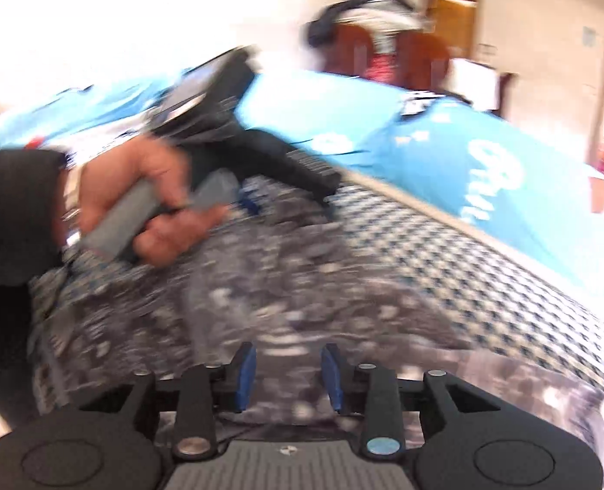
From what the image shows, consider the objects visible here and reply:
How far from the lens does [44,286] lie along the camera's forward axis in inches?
10.53

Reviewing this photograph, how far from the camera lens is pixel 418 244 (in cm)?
38.3

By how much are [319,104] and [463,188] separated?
1.012ft

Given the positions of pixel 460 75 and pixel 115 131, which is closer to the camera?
pixel 115 131

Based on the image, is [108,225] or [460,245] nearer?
[108,225]

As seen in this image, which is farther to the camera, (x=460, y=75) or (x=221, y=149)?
(x=460, y=75)

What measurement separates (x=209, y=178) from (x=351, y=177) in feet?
1.134

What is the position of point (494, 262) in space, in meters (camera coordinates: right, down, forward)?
(0.249, 0.018, 0.363)

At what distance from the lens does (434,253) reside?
36.9 cm

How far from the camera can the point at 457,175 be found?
1.437 feet

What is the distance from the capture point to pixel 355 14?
1.399 meters

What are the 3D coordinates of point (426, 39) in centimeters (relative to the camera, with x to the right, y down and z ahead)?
(64.4, -107.2, 132.6)

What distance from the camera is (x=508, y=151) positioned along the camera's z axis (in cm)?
38.5

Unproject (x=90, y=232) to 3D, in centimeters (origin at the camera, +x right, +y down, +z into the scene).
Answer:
(-13.0, -1.1, 16.8)

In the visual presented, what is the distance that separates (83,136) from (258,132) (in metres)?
0.736

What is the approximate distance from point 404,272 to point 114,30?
1382 mm

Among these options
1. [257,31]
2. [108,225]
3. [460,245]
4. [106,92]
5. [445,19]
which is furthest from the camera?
[445,19]

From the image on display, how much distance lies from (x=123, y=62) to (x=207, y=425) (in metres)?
1.452

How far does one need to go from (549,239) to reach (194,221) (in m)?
0.446

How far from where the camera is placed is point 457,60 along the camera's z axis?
5.073 ft

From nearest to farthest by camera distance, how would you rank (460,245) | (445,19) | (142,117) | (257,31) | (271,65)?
(460,245) → (142,117) → (257,31) → (271,65) → (445,19)

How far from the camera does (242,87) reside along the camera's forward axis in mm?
209

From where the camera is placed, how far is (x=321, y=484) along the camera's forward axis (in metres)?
0.043
